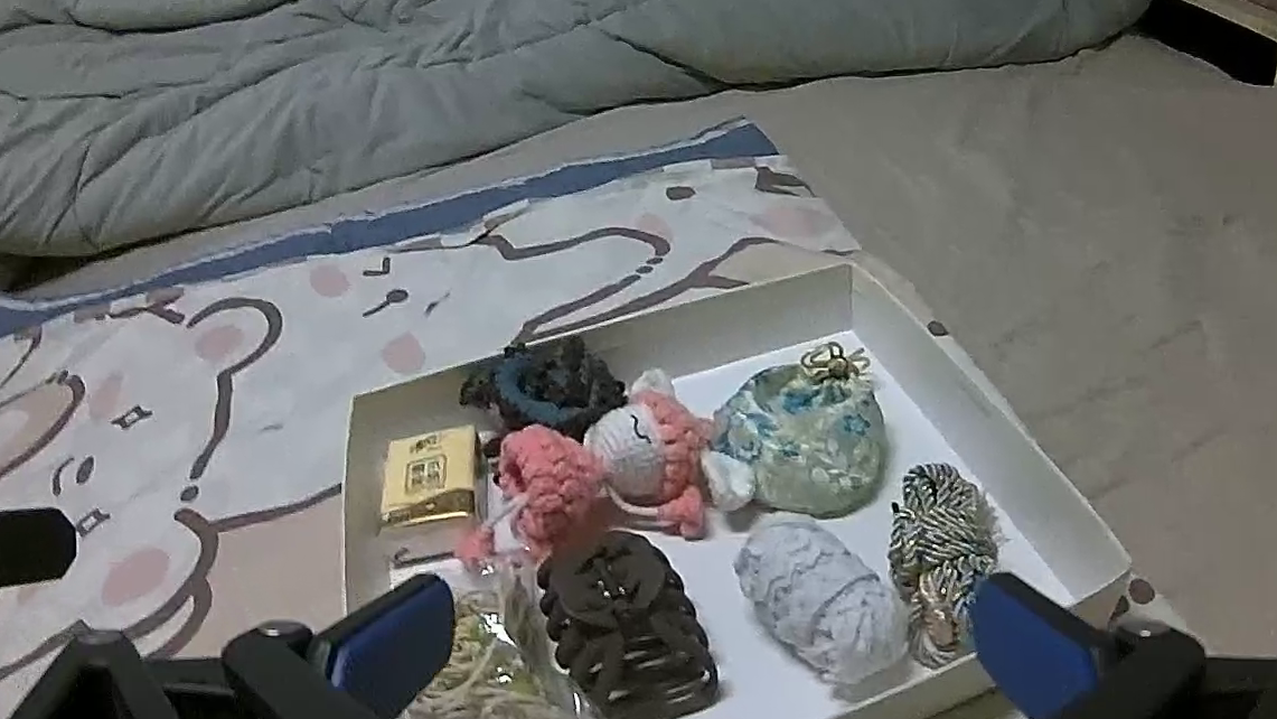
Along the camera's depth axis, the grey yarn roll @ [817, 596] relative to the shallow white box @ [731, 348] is closer.
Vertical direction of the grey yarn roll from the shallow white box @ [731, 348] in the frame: down
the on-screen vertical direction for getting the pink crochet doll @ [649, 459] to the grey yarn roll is down
